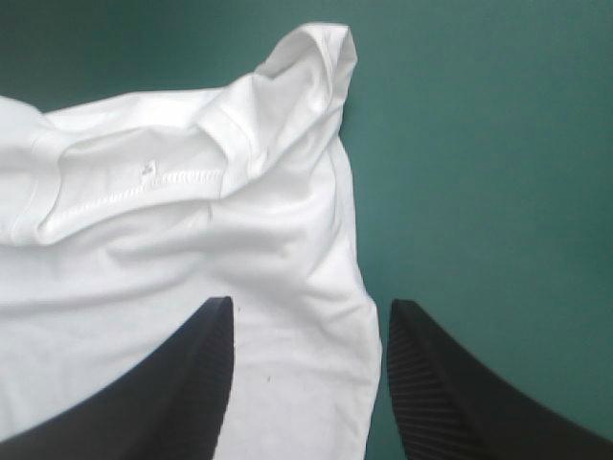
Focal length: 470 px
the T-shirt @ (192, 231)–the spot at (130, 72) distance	14.5cm
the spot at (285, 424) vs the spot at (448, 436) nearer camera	the spot at (448, 436)
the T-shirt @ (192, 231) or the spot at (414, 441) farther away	the T-shirt @ (192, 231)
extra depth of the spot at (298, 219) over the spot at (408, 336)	20.3cm
